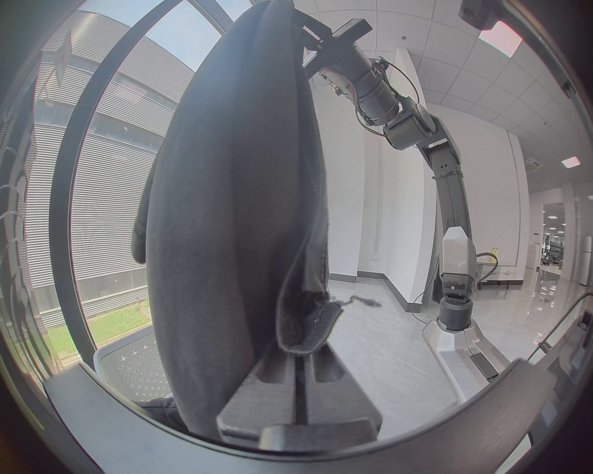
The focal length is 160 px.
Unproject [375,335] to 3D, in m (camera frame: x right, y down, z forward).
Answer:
(0.516, 0.643, 0.930)

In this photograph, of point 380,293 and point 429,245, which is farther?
point 380,293

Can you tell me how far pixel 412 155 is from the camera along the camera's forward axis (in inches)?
49.79

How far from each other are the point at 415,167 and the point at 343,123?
117.6 centimetres

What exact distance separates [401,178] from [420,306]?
1368mm

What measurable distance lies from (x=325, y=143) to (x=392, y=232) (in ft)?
4.679

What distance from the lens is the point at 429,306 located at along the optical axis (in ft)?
4.300

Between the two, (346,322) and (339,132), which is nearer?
(346,322)

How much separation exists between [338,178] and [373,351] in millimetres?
1796

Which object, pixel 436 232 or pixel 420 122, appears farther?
pixel 436 232

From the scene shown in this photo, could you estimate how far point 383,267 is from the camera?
6.844 ft

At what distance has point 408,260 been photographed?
1.398 meters

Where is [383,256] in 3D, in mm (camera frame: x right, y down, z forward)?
(1170, 244, 2067)

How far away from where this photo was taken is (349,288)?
1.702m

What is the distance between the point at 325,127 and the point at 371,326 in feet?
7.515

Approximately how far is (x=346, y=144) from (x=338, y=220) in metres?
1.000

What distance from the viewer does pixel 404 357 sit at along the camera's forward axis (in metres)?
0.705

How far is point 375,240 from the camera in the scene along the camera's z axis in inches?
82.13

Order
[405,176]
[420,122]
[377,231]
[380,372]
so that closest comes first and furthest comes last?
1. [420,122]
2. [380,372]
3. [405,176]
4. [377,231]

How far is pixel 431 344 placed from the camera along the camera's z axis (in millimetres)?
274

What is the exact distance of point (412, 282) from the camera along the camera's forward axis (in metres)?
1.271

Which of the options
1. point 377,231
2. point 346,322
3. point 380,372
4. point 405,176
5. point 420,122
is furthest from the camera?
point 377,231

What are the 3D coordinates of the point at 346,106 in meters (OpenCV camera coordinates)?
(0.661, -1.841, 1.806)
